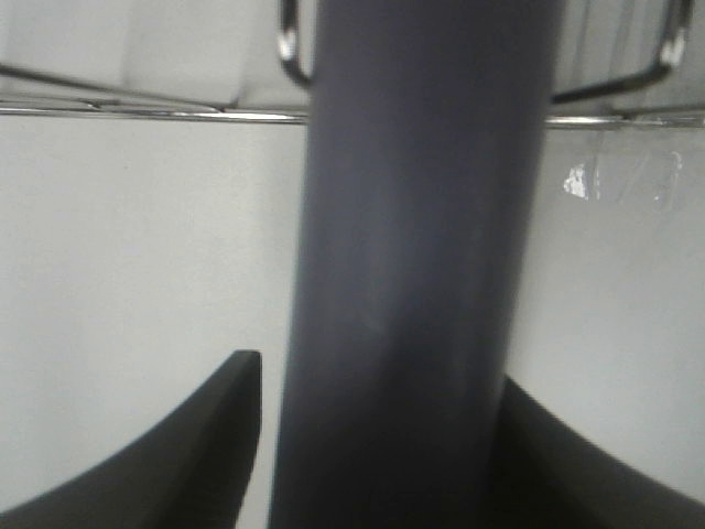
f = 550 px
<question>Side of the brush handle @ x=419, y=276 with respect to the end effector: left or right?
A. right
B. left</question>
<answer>A</answer>
